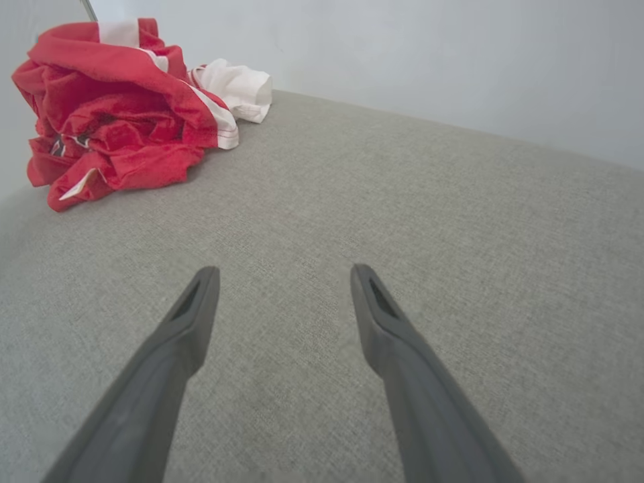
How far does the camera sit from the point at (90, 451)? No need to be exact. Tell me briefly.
5 cm or so.
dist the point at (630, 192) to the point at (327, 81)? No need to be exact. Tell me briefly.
Looks like 47 cm.
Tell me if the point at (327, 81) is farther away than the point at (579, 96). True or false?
True.
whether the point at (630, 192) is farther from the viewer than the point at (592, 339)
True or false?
True.
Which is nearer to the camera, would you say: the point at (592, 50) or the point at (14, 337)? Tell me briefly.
The point at (14, 337), it seems.
